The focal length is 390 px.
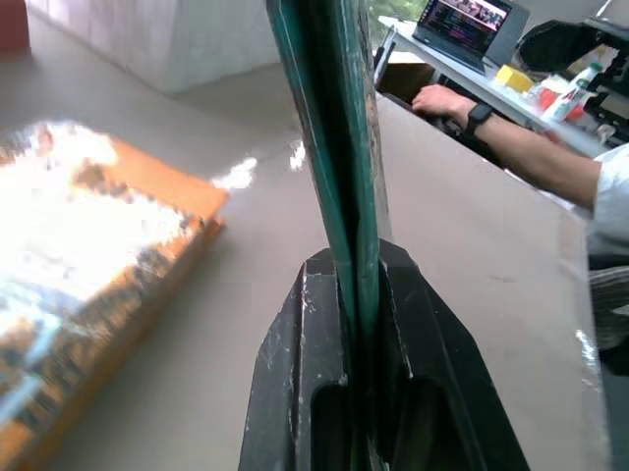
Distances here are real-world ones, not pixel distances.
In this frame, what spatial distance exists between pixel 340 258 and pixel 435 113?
0.850 metres

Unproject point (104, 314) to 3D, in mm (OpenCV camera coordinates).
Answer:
(-86, 32, 158)

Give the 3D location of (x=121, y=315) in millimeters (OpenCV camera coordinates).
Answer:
(-81, 33, 161)

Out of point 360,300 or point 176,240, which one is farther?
point 176,240

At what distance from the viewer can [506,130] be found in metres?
0.783

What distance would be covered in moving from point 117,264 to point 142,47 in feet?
0.884

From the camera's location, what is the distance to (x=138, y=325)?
0.576ft

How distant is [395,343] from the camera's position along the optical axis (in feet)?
0.200

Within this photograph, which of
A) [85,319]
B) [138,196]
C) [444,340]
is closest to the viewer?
[444,340]

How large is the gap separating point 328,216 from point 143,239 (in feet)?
0.507

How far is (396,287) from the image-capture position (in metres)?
0.068

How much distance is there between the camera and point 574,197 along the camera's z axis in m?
0.775

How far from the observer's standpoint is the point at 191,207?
22.0 centimetres

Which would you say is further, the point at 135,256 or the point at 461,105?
the point at 461,105

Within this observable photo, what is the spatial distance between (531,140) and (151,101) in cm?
73.0

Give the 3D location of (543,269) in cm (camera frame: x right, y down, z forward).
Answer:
(26.2, 3.7, 44.1)

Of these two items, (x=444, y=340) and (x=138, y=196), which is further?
(x=138, y=196)

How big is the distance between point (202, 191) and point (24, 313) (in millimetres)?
114

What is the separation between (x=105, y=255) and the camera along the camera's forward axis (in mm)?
177

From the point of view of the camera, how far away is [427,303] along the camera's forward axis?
2.58 inches

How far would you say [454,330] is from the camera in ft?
0.206

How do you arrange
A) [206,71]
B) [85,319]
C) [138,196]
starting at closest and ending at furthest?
[85,319]
[138,196]
[206,71]

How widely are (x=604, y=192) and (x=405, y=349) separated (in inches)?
34.82
